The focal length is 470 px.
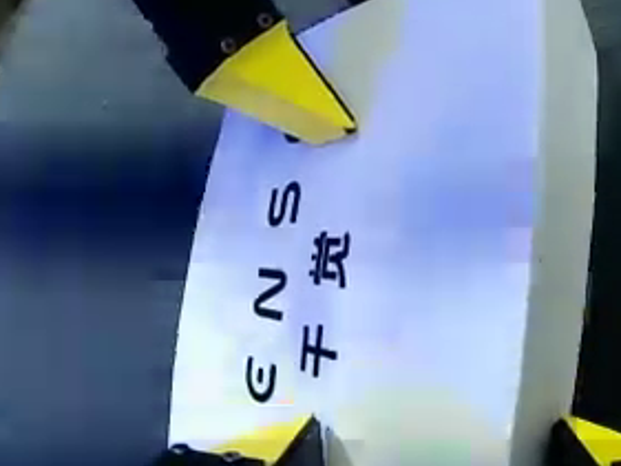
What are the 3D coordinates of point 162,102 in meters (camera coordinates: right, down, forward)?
(-0.094, -0.078, 0.271)

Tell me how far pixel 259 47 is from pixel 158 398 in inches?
7.52

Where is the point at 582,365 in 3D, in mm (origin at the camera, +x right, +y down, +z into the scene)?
(100, 51, 148)

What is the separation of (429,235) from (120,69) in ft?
0.935

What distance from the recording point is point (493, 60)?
0.096 meters

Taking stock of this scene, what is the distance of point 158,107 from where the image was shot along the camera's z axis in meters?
0.272

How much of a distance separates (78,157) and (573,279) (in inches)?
12.26

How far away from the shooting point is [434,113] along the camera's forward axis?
10.7 centimetres

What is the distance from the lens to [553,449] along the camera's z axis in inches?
3.66

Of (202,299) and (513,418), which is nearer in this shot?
(513,418)

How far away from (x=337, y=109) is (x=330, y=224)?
0.031 meters

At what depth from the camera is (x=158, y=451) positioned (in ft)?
0.728

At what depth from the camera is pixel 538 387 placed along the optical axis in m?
0.090

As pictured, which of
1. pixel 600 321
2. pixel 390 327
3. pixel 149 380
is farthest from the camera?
pixel 149 380

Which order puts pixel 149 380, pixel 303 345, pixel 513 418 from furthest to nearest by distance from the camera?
pixel 149 380 > pixel 303 345 > pixel 513 418

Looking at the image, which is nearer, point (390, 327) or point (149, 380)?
point (390, 327)

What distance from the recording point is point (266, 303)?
0.468ft

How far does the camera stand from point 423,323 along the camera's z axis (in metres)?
0.101

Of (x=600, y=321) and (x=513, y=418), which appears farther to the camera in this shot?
(x=600, y=321)

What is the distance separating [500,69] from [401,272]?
0.173 feet

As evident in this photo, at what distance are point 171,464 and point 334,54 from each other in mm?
120

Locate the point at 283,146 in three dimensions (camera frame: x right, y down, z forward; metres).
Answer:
(-0.009, -0.028, 0.150)

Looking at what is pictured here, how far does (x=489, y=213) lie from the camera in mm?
94
